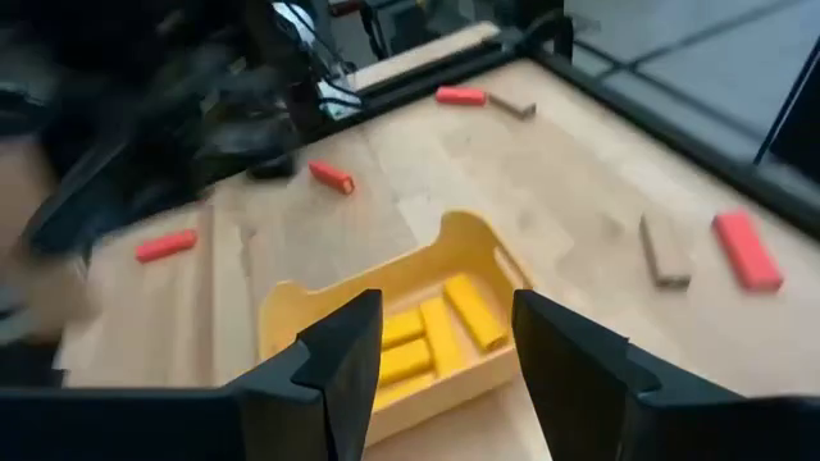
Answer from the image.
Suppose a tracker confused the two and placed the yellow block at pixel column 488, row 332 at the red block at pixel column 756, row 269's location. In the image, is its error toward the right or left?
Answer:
Right.
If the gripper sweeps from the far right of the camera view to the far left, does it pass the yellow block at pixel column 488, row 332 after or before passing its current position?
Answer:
Before.
